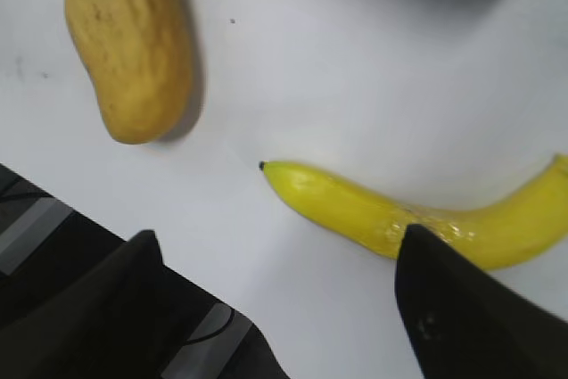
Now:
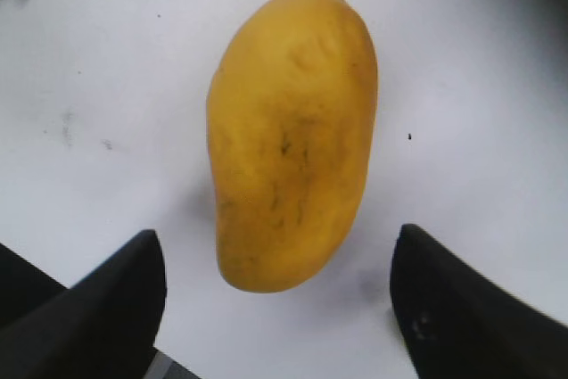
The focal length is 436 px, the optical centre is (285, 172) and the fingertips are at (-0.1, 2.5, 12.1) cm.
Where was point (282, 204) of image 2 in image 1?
[109, 56]
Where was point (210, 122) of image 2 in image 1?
[67, 19]
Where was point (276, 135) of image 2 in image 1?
[91, 8]
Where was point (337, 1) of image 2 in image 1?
out of view
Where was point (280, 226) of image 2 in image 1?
[114, 72]
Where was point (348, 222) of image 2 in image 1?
[173, 67]
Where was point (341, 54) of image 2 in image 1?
out of view
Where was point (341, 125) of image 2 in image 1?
out of view
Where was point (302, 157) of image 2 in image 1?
[109, 18]
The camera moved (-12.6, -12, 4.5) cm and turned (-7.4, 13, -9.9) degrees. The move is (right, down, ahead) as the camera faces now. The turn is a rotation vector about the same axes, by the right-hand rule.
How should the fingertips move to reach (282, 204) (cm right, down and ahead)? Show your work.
Match in image 1: (109, 56)
Lens distortion: small
Corrected for the turn = (109, 56) rotated by (7.4, -13, 9.9) degrees = (0, -71)
Disparity in x = 0 - 282 = -282 px
Pixels from centre = 0 - 285 = -285 px
Depth = (focal length · move right - pixels from centre · move ahead) / disparity = (436 · (-12.6) - (-285) · 4.5) / (-282) = (-5493.6 - (-1282.5)) / (-282) = -4211.1 / (-282) = 14.9 cm
Right of the camera = (x - centre x) · depth / focal length = (282 - 285) · 14.9 / 436 = -0.1 cm
Down from the camera = (y - centre y) · depth / focal length = (204 - 172) · 14.9 / 436 = 1.1 cm
Offset = (right, down, depth) - fingertips = (-0.1, 1.1, 14.9) - (-0.1, 2.5, 12.1) = (0.0, -1.4, 2.8) cm
Between the fingers? no
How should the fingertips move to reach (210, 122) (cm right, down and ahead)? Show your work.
Match in image 1: (67, 19)
Lens distortion: small
Corrected for the turn = (67, 19) rotated by (7.4, -13, 9.9) degrees = (-52, -133)
Disparity in x = -52 - 210 = -262 px
Pixels from centre = -52 - 285 = -337 px
Depth = (focal length · move right - pixels from centre · move ahead) / disparity = (436 · (-12.6) - (-337) · 4.5) / (-262) = (-5493.6 - (-1516.5)) / (-262) = -3977.1 / (-262) = 15.2 cm
Right of the camera = (x - centre x) · depth / focal length = (210 - 285) · 15.2 / 436 = -2.6 cm
Down from the camera = (y - centre y) · depth / focal length = (122 - 172) · 15.2 / 436 = -1.7 cm
Offset = (right, down, depth) - fingertips = (-2.6, -1.7, 15.2) - (-0.1, 2.5, 12.1) = (-2.5, -4.2, 3.1) cm
Between the fingers? no
